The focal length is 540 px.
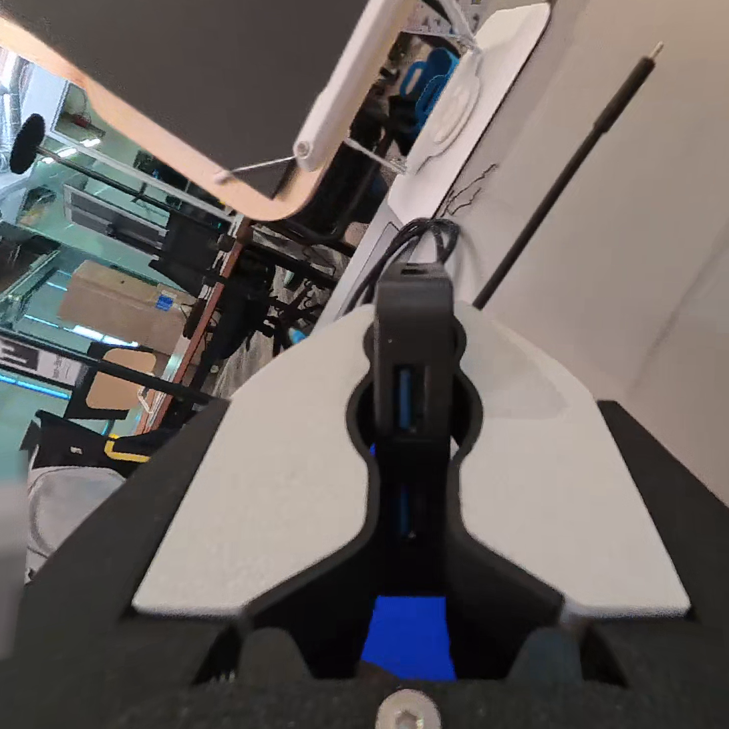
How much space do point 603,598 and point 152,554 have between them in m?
0.06

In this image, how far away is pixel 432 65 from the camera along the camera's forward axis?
7.267ft

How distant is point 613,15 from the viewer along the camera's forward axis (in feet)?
1.13

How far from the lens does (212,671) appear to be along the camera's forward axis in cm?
6.2

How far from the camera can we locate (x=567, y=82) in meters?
0.37

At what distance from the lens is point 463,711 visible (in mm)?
50

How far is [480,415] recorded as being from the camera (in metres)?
0.09

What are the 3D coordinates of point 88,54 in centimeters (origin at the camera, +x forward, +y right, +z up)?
(48.8, -23.3, 27.0)

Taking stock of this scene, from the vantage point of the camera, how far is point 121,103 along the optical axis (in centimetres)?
48.3

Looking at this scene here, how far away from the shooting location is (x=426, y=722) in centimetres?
5.1

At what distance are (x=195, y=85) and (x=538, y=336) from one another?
1.163ft

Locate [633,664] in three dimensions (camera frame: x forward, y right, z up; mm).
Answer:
(55, 29, -32)

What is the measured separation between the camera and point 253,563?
0.07 meters

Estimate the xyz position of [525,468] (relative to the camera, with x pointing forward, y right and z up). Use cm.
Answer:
(7.9, 2.5, -1.6)
